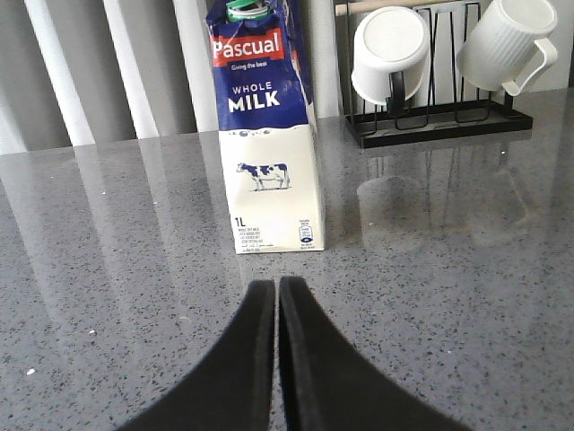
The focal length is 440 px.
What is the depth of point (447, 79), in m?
0.68
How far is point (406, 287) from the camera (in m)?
0.31
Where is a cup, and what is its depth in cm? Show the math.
Location: (515, 27)
Opposite edges: (479, 22), (547, 67)
Apparent span = √((547 - 479)² + (67 - 22)²) = 82 px
Real span ≈ 9.7 cm
Depth = focal length × real span / apparent span = 440 × 9.7 / 82 = 52.0 cm
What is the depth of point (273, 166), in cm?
33.0
